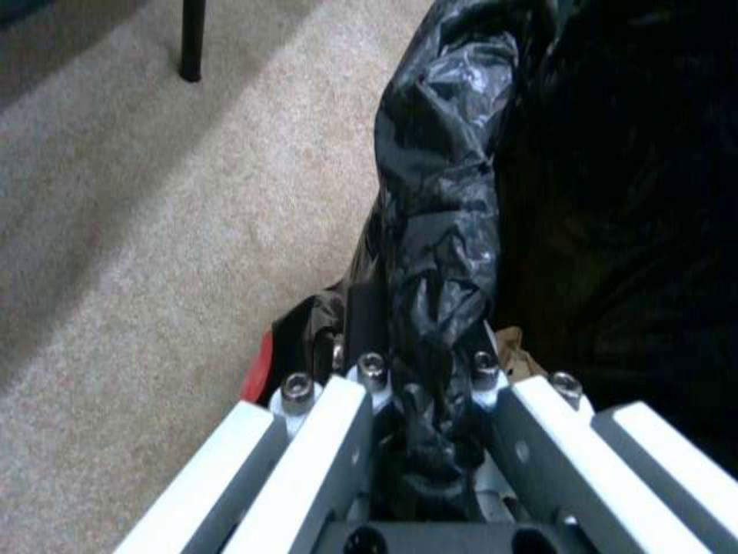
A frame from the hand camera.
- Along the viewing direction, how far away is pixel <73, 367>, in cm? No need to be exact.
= 32
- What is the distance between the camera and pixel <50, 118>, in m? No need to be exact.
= 0.39
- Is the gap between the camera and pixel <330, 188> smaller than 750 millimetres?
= Yes.
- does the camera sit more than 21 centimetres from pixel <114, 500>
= Yes.
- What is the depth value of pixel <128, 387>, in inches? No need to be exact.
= 13
